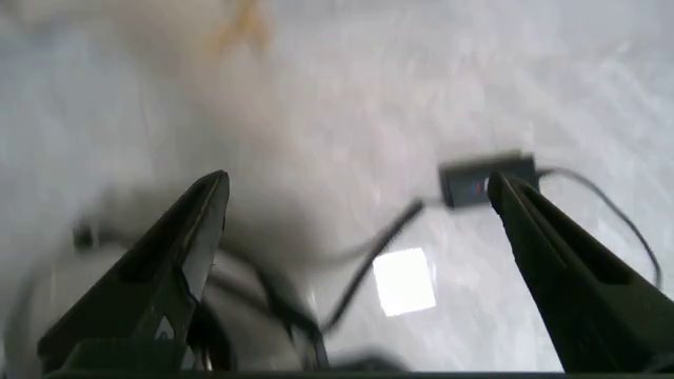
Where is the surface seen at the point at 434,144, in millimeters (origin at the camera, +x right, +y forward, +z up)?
(231, 818, 105)

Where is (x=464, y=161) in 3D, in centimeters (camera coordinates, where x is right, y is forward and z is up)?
(30.4, 81.8, 6.5)

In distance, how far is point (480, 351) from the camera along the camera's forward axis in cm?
81.8

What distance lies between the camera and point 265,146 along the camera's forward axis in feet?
2.647

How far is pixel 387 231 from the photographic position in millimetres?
811

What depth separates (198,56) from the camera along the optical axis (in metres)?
0.799

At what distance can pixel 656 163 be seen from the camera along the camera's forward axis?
0.816 meters

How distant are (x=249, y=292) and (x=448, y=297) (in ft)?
1.533

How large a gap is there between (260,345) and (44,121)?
2.391 ft

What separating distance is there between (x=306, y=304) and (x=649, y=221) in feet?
2.748

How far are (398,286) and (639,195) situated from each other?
617mm

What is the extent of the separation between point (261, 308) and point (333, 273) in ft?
0.619

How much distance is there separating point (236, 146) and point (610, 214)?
0.900m

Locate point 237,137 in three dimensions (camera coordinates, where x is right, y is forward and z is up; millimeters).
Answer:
(-230, 806, 120)

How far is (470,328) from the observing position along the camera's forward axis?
0.816m

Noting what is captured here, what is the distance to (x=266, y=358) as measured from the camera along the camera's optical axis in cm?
82.1

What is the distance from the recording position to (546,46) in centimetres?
84.0

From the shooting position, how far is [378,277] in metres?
0.811
